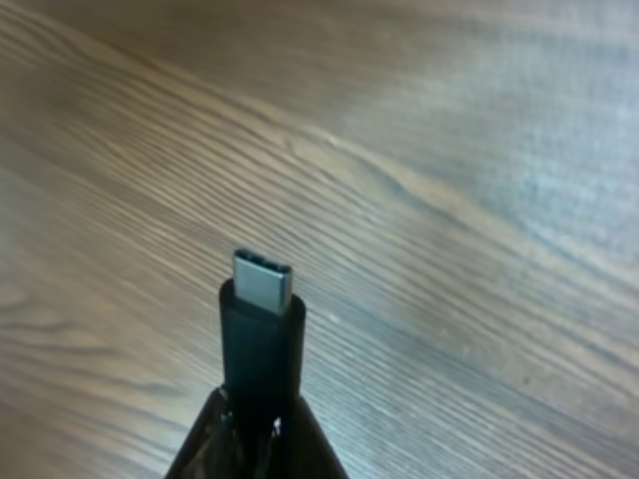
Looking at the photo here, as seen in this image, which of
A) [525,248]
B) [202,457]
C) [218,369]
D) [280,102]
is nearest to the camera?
[202,457]

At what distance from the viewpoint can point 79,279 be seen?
328mm

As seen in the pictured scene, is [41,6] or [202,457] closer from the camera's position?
[202,457]

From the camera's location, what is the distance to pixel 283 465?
0.07 meters

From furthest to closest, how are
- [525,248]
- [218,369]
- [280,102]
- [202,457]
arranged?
[218,369]
[280,102]
[525,248]
[202,457]

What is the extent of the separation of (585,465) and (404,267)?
0.389ft

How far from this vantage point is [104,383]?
1.086 feet

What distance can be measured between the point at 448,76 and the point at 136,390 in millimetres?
240

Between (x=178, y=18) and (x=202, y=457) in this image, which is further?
(x=178, y=18)

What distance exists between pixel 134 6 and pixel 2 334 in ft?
0.71

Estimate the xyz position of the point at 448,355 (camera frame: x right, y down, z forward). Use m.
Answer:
(0.061, 0.055, 0.280)

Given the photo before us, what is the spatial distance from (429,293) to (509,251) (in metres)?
0.04

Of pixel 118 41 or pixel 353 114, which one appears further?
pixel 118 41

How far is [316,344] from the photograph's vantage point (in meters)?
0.30

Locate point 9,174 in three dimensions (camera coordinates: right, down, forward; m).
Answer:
(-0.191, -0.040, 0.334)

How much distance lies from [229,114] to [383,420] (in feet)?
0.57

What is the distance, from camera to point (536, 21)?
0.26 meters

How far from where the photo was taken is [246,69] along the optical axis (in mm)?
290

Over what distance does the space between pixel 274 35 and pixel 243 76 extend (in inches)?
1.03

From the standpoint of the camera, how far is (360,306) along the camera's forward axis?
288mm

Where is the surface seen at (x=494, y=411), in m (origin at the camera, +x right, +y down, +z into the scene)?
(0.081, 0.080, 0.278)

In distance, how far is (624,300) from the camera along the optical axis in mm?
260

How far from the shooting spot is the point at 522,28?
0.26 m
